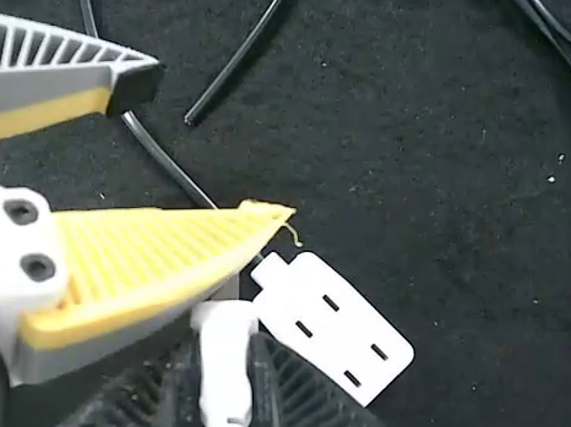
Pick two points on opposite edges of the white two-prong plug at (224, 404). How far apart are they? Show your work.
True span ≈ 1.1 cm
Edge pixels: (199, 404), (251, 404)
Span in the image = 251 - 199 = 52 px
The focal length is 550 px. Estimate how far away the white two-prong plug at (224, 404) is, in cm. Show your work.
Distance = focal length * true span / span in the image = 550 * 1.1 / 52 = 11.6 cm
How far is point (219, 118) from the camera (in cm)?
19.7
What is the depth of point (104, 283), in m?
0.091
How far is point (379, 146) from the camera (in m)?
0.198
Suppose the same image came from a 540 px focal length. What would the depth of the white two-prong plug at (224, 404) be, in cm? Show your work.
Distance = focal length * true span / span in the image = 540 * 1.1 / 52 = 11.4 cm
